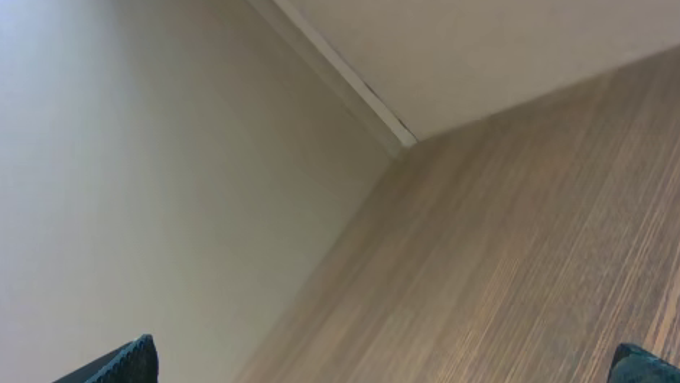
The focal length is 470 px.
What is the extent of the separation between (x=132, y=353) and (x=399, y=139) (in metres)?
0.729

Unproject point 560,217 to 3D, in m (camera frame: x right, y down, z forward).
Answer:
(0.184, 0.022, 0.374)

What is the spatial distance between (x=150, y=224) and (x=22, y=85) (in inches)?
8.33

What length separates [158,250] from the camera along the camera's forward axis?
610 millimetres

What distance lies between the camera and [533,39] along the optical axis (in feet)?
1.672

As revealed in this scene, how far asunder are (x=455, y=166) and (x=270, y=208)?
269 millimetres

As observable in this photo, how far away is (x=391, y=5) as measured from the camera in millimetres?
604

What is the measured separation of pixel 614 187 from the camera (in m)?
0.349

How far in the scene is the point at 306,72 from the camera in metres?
0.743

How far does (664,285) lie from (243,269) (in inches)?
20.24

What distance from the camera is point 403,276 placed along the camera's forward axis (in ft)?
1.655

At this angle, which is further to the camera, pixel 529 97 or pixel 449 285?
pixel 529 97

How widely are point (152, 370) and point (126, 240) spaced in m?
0.545

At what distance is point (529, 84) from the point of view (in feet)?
1.834

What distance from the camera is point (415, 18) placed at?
596 mm

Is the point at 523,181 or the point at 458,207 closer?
the point at 523,181

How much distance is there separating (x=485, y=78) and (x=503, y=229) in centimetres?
25.3

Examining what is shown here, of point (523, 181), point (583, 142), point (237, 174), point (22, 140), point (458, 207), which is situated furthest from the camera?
point (237, 174)

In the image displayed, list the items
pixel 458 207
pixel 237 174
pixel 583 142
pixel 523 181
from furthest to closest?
pixel 237 174 → pixel 458 207 → pixel 523 181 → pixel 583 142

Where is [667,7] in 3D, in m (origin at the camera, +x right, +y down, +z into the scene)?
(0.300, -0.168, 0.400)

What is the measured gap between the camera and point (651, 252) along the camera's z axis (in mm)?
281

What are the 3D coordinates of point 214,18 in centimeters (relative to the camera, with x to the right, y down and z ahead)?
(-17.7, -24.8, 68.7)
